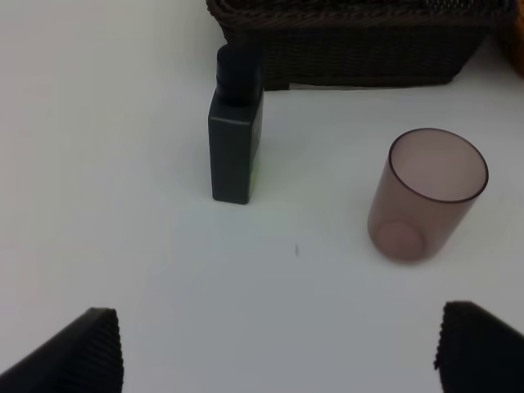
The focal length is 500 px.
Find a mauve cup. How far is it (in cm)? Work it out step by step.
Pixel: (434, 178)
Edge pixels: (378, 247), (460, 137)
Size in the image = √((460 - 378)² + (247 - 137)²) = 137 px
Actual size ≈ 10.7 cm
Distance from the camera = focal length × actual size / size in the image = 500 × 10.7 / 137 = 39.1 cm
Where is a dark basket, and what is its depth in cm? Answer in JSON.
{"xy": [319, 42], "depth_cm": 48.6}
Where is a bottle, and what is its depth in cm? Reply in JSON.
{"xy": [235, 110], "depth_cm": 36.8}
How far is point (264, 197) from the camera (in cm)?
45.5
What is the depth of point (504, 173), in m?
0.481
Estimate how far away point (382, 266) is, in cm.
41.2
